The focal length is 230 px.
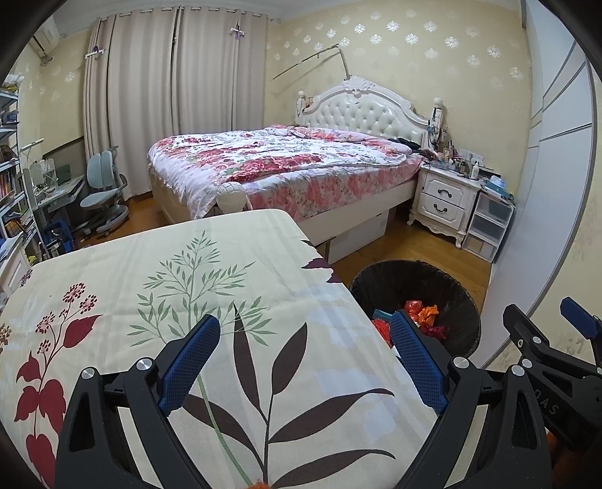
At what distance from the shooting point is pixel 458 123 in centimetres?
154.4

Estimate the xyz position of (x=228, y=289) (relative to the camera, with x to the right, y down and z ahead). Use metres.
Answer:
(-0.099, 0.049, 0.299)

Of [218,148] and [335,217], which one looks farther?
[218,148]

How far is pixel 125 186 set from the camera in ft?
5.971

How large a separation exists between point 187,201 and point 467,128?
90.31 inches

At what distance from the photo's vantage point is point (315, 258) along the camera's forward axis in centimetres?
37.4

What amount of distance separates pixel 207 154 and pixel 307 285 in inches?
45.84

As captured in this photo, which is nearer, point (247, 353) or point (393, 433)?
point (393, 433)

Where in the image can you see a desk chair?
(101, 196)

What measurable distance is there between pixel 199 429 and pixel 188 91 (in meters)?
3.218

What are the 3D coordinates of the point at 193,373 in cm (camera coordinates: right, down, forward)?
(-4.6, 5.1, 8.0)

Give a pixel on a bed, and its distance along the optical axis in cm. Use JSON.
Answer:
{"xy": [278, 165], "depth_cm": 87.1}

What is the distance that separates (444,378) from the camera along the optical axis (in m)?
0.062

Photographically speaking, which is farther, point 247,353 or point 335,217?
point 335,217

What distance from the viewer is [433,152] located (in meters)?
1.649

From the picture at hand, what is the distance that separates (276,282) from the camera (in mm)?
316

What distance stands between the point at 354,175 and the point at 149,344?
110.6 cm

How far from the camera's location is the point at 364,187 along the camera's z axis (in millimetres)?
1198

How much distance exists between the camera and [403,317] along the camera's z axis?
100 mm
